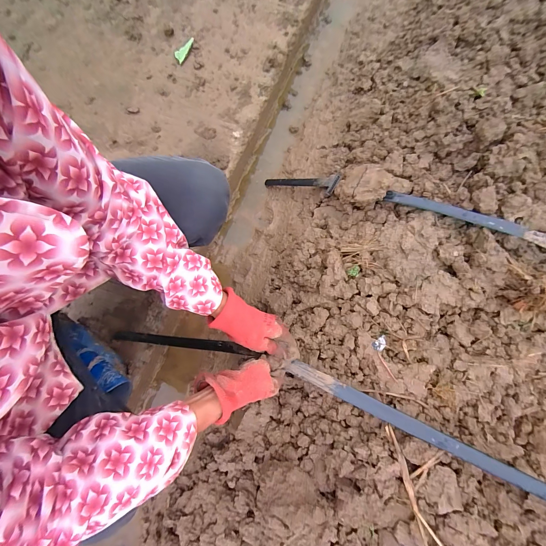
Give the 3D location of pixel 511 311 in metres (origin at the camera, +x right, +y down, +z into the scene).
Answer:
(0.424, 0.068, 0.481)

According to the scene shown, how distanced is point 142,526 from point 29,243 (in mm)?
710

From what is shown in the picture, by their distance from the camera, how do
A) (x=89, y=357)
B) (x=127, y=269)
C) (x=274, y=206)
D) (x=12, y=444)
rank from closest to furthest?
1. (x=12, y=444)
2. (x=127, y=269)
3. (x=89, y=357)
4. (x=274, y=206)

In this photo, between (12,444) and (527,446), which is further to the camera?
(527,446)

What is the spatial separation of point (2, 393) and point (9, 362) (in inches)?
0.85

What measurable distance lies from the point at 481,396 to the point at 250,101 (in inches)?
33.92

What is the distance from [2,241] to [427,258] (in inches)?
22.05

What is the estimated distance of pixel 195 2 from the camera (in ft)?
2.809

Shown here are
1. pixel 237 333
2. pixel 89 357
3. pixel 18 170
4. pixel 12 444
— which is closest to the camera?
pixel 18 170

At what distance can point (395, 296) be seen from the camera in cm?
50.1

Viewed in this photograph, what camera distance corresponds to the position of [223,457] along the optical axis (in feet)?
1.606

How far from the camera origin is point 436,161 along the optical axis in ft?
1.951

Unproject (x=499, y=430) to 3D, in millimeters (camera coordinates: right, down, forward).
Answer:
(377, 263, 450)

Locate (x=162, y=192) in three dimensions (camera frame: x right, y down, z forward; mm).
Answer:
(-142, -104, 348)

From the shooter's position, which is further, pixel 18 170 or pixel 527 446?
pixel 527 446

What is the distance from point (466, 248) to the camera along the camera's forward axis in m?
0.516

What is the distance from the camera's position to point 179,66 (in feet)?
2.623

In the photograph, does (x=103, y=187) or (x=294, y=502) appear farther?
(x=294, y=502)

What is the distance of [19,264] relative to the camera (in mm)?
178

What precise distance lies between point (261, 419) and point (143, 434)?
0.248 m

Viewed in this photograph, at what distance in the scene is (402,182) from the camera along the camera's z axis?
0.553 meters

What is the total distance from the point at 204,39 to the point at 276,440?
107.7 centimetres

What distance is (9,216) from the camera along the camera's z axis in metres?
0.165
